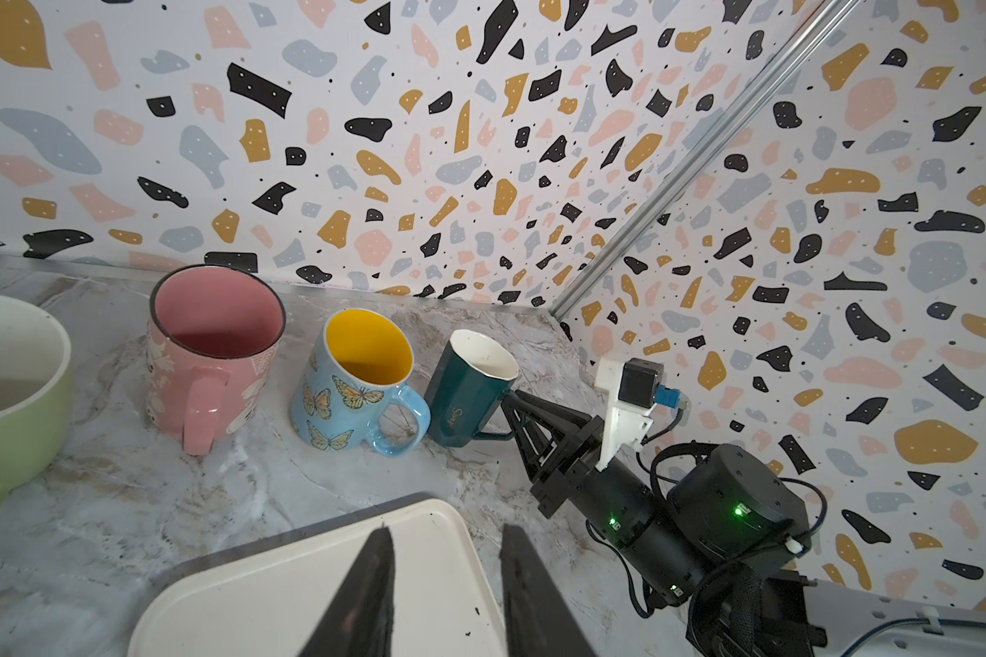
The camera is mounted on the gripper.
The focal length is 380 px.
> To keep a napkin apart from the blue butterfly mug at (344, 374), which side of the photo, left or right, should it be placed on?
Right
> Is a rightward sweep from the image centre the one that risks meeting the pink ghost mug at (215, 310)?
No
